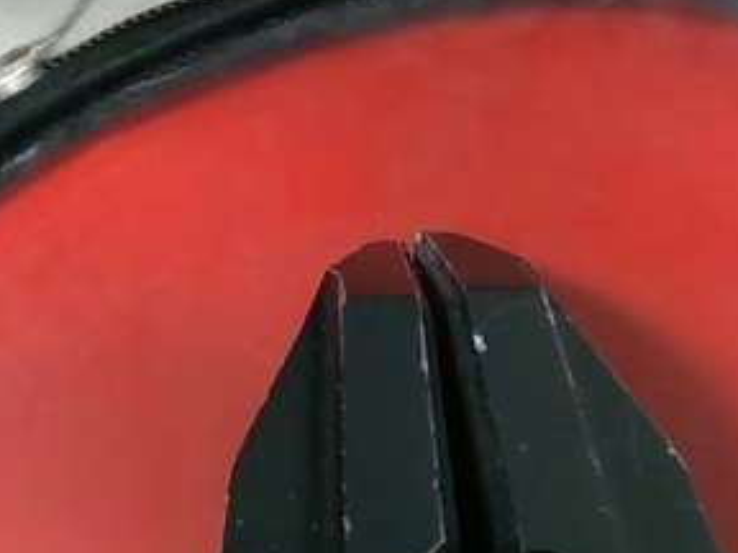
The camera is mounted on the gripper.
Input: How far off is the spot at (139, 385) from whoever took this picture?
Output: 4.1 inches.
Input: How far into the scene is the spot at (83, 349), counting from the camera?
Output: 4.1 inches.
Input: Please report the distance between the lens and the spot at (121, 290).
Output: 4.2 inches.
